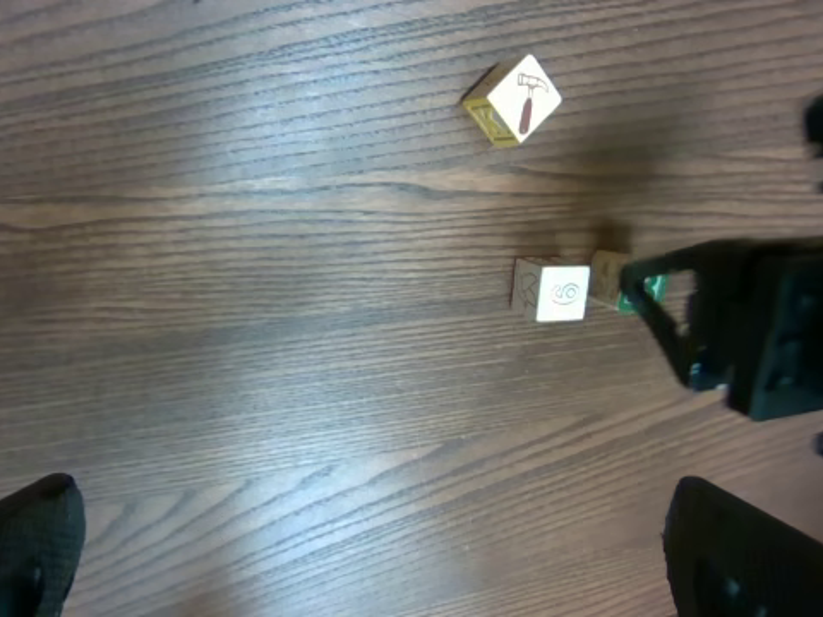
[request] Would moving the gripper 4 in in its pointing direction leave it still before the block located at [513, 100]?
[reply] Yes.
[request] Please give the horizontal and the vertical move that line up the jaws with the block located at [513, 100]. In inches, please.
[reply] 2.8 to the right / 1.8 up
